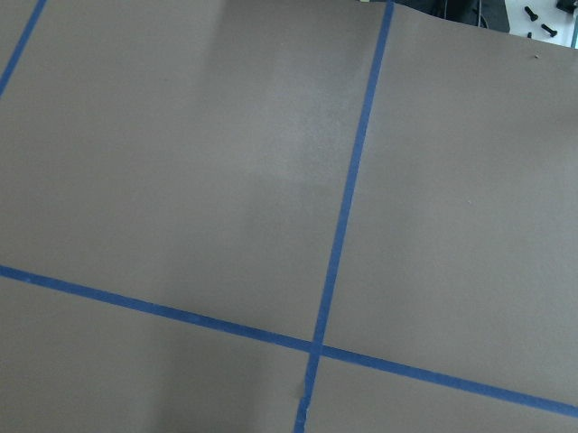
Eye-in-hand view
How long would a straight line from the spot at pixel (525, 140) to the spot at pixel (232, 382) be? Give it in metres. 0.402 metres.
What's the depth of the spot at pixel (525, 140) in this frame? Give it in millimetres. 462 millimetres.
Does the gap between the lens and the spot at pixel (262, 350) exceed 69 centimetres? No.
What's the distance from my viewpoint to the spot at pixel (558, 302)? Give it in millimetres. 417 millimetres.
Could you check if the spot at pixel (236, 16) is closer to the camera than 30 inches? Yes.
